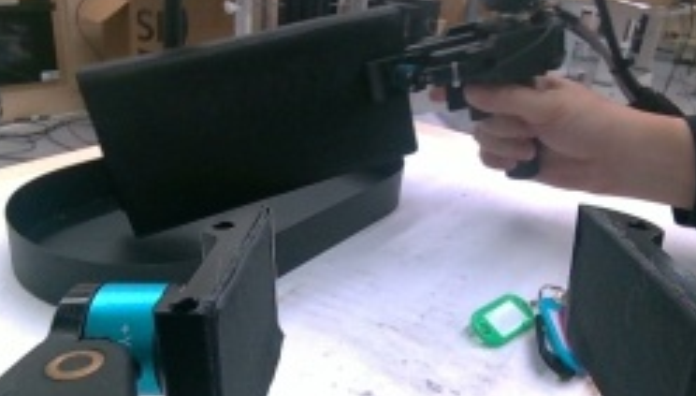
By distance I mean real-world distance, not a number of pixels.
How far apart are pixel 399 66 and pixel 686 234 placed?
0.272 metres

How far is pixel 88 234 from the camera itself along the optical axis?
373 mm

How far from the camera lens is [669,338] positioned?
76 millimetres

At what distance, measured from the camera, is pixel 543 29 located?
0.376 metres

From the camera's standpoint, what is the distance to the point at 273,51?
0.358 meters

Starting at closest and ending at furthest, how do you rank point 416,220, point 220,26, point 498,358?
point 498,358
point 416,220
point 220,26

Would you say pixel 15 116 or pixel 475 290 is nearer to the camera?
pixel 475 290

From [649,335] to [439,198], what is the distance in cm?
40.9

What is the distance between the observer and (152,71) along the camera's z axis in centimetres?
34.0

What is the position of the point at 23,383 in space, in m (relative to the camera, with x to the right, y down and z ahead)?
(-0.035, 0.020, 0.066)

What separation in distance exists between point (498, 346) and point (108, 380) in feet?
0.868

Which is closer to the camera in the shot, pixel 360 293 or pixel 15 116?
pixel 360 293

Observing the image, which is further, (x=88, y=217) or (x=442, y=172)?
(x=442, y=172)

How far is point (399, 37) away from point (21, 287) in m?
0.256

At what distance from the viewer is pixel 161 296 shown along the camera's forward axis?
0.275 ft

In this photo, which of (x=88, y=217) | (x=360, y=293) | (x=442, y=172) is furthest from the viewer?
(x=442, y=172)

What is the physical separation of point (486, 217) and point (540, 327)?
6.44 inches

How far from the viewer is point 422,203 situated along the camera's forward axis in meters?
0.477

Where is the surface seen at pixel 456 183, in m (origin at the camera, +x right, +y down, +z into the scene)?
(0.094, -0.011, 0.525)

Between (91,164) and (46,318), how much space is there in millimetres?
138

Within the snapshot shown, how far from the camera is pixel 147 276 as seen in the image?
0.288 meters

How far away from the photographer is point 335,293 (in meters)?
0.339

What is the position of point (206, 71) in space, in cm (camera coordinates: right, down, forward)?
(-7.8, -6.9, 34.8)
